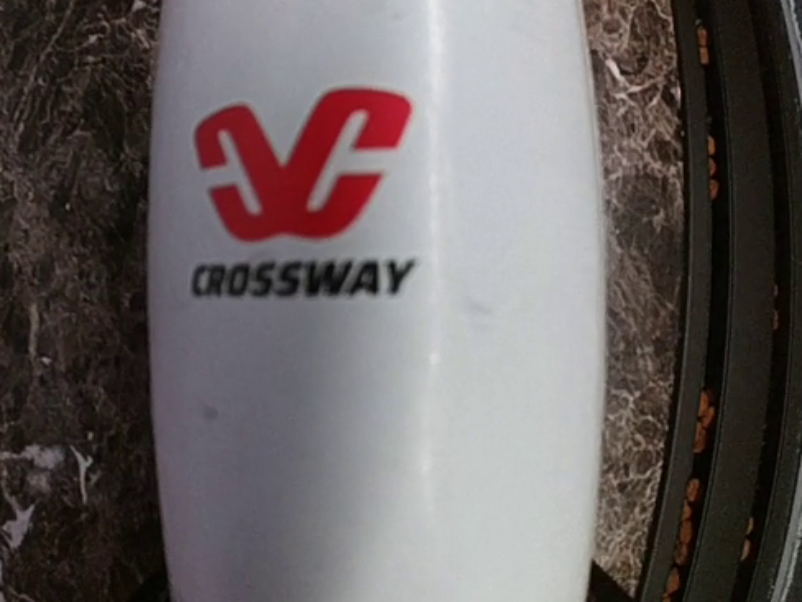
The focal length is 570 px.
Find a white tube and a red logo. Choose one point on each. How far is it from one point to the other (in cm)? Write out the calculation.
White tube: at (378, 268), depth ≈ 5.6 cm
Red logo: at (283, 186), depth ≈ 5.8 cm
Offset across the image ≈ 1.3 cm
Depth offset = 5.8 - 5.6 = 0.2 cm
Distance = √(offset across the image² + depth offset²) = √(1.3² + 0.2²) = 1.3 cm
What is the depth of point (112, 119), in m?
0.174
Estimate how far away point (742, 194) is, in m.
0.166
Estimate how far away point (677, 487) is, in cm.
15.0
